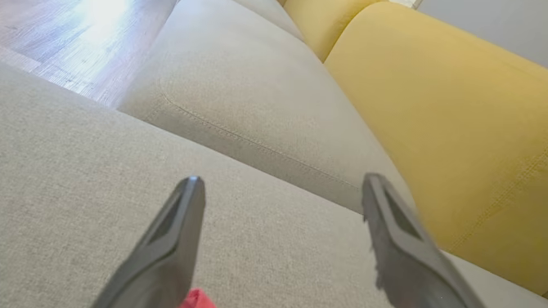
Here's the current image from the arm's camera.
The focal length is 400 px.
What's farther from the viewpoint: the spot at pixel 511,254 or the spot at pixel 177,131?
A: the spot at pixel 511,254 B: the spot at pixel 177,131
A: the spot at pixel 511,254

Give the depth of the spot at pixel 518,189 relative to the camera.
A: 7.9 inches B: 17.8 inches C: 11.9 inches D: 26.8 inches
D: 26.8 inches

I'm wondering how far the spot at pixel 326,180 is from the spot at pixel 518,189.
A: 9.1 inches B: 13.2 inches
B: 13.2 inches

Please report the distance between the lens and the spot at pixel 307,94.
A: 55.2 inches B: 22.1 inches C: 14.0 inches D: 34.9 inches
D: 34.9 inches

